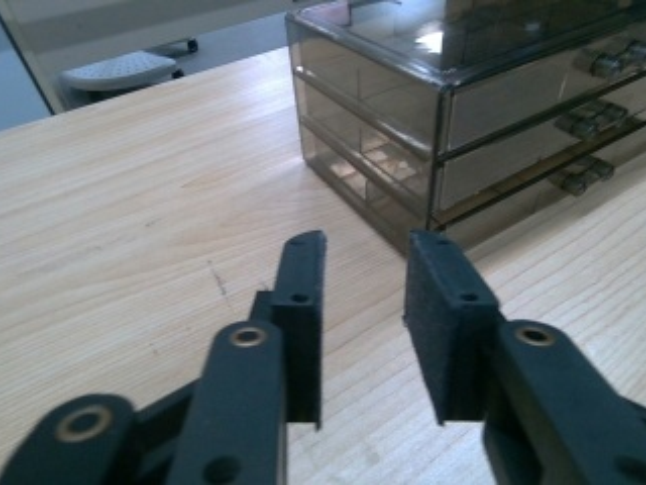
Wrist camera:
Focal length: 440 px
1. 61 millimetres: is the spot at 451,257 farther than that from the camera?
Yes.
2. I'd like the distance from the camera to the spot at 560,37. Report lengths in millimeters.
194 millimetres.
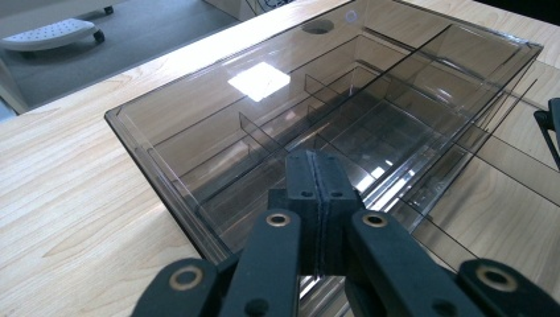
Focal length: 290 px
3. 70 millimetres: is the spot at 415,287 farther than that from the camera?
No.
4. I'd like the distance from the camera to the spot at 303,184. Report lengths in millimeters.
88 millimetres.
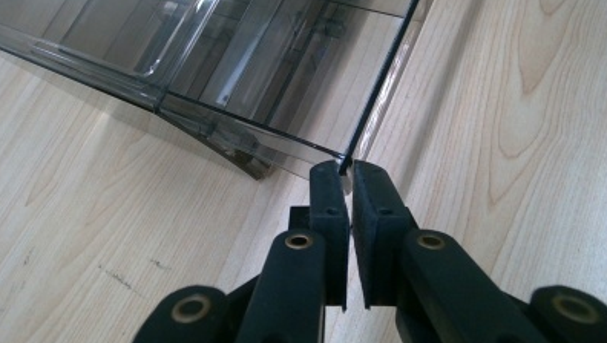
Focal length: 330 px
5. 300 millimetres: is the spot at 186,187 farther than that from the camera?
No.
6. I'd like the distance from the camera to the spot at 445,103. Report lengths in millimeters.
200 millimetres.
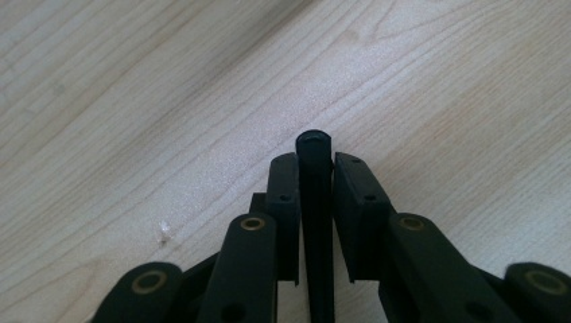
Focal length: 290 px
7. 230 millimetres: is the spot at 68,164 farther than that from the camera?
No.
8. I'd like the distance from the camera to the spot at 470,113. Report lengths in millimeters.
111 millimetres.
